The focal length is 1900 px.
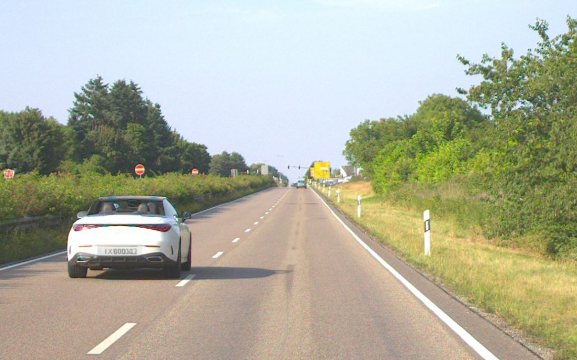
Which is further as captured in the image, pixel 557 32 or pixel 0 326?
pixel 557 32

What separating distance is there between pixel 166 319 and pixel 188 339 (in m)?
2.84

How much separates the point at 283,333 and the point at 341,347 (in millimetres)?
1750

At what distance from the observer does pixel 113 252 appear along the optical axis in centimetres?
2986

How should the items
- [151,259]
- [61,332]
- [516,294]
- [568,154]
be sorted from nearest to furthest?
[61,332] → [516,294] → [151,259] → [568,154]

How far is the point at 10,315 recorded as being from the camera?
22304 mm

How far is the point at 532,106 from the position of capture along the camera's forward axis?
47.9m

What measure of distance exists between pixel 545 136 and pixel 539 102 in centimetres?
161

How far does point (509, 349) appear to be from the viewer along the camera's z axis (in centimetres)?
1789

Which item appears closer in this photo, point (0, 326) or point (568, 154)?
point (0, 326)

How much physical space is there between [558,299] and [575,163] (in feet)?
70.5

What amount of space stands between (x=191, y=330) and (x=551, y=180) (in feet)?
101

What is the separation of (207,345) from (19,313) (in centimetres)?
473

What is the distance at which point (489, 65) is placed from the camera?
48.8 meters

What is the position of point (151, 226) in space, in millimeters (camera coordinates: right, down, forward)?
(-2155, 732, 29901)

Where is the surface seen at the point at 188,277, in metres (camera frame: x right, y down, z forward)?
(-1.61, 1.56, 30.68)

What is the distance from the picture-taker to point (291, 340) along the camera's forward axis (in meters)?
18.9

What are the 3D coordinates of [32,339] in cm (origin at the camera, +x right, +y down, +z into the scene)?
(-255, 157, 1890)

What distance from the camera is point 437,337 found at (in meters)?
19.2

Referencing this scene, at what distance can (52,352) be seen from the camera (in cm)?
1738

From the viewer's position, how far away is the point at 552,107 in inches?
1876

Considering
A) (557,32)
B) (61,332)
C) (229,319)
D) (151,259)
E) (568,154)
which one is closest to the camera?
(61,332)

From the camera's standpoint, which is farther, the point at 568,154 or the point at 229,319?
the point at 568,154
